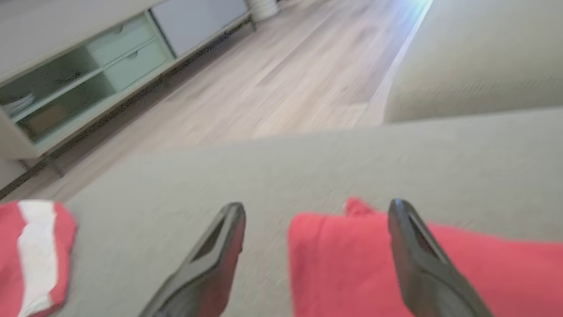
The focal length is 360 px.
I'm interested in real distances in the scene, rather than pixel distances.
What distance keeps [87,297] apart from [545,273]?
323 millimetres

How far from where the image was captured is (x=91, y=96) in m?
2.170

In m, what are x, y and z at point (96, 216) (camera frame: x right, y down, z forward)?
(-0.217, 0.069, 0.429)

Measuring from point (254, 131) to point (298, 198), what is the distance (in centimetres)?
112.8

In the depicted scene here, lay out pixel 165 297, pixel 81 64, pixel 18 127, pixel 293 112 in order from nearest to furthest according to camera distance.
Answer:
pixel 165 297
pixel 293 112
pixel 18 127
pixel 81 64

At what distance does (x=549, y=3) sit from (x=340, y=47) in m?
1.436

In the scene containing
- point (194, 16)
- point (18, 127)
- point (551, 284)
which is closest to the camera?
point (551, 284)

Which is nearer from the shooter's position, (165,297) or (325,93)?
(165,297)

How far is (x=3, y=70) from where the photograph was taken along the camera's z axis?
1.962 m

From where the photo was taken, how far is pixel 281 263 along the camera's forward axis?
0.775 ft

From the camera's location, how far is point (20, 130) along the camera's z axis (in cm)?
186.9

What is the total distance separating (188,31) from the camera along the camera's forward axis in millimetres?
2439

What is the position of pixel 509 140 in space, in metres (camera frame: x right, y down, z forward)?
(0.175, -0.015, 0.259)

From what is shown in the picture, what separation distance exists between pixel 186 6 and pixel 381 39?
1.373 metres

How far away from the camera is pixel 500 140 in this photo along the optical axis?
264 millimetres

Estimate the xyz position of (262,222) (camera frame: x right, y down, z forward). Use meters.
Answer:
(-0.015, 0.052, 0.283)

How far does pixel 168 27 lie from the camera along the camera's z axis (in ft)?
7.592

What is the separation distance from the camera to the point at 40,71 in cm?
198.5

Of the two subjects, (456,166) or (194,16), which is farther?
(194,16)

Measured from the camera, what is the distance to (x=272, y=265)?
9.39 inches

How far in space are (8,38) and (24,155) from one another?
67.0 cm

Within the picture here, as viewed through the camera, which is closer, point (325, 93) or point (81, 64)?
point (325, 93)

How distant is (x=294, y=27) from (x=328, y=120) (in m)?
1.599
